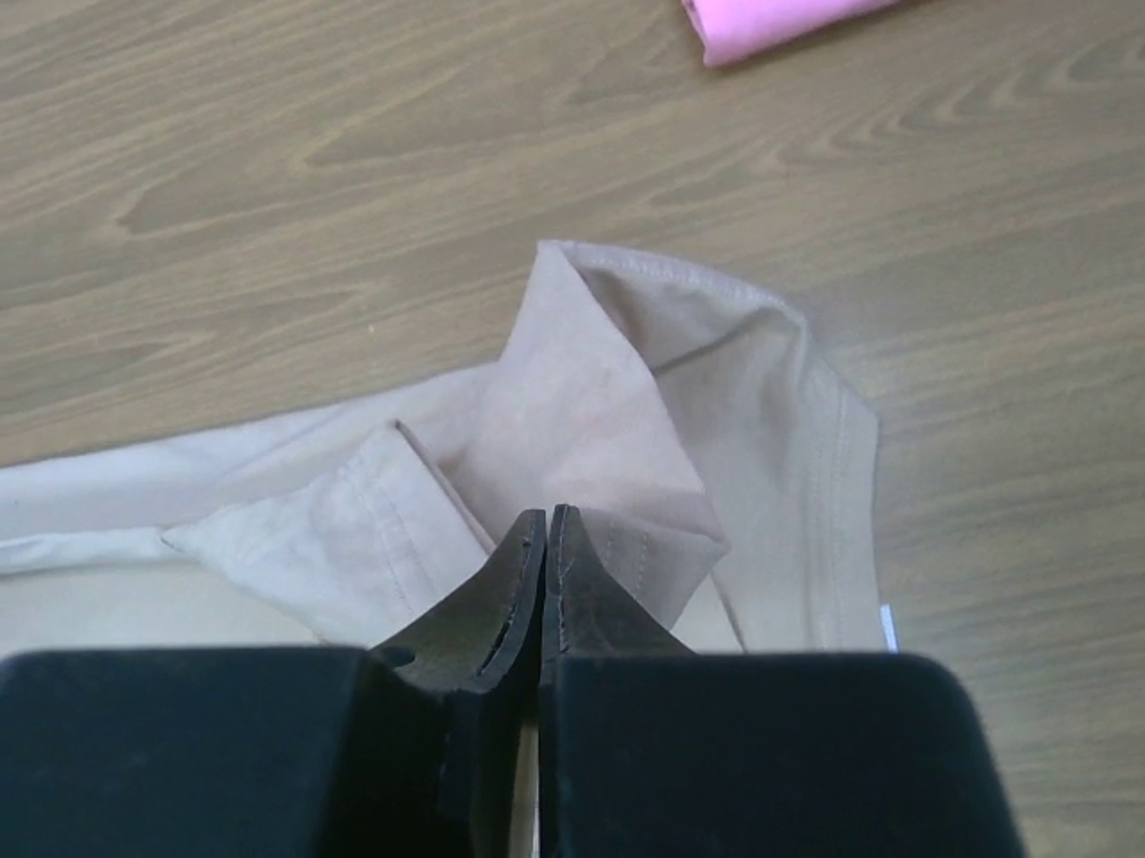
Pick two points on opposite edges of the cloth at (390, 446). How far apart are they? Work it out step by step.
True size ~ 35.2 cm
Endpoints: (125, 448), (874, 445)
Size in the image = sqrt((874 - 125)**2 + (448 - 445)**2) = 749 px
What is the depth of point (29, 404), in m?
0.363
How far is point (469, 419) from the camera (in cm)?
31.8
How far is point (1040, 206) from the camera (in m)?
0.282
